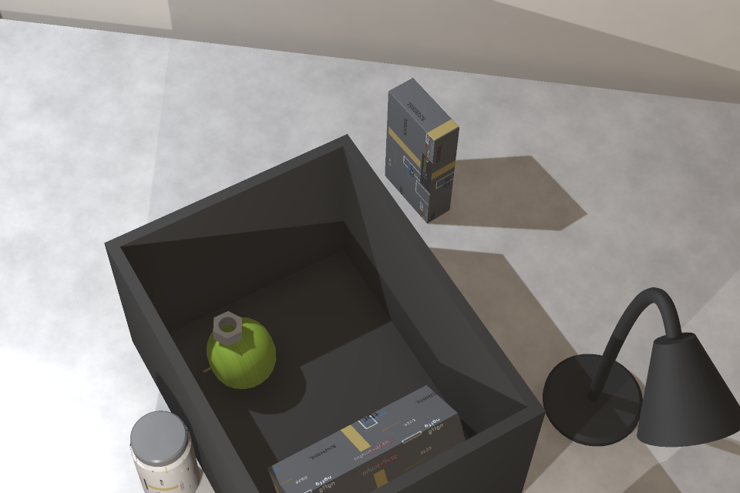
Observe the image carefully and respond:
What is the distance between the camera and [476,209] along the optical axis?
1692mm

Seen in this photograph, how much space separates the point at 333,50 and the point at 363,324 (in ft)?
1.51

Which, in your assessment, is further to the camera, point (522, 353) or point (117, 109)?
point (117, 109)

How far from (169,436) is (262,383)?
193mm

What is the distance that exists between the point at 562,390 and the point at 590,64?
20.08 inches

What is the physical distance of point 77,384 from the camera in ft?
5.07

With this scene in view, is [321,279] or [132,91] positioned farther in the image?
[132,91]

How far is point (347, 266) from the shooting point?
64.47 inches

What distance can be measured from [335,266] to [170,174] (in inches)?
10.34

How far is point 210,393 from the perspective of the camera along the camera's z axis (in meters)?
1.54

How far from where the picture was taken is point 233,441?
1.51 m

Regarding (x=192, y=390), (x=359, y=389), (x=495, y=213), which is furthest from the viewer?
(x=495, y=213)

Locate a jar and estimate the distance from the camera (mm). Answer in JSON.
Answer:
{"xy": [164, 454], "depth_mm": 1367}

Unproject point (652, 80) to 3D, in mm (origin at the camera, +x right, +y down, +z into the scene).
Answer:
(394, -232, 1814)

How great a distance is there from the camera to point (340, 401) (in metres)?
1.53

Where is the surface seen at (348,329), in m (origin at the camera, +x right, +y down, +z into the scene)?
(-0.027, 0.101, 1.589)

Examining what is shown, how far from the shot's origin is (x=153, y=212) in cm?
168.1

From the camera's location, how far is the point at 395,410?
1454mm
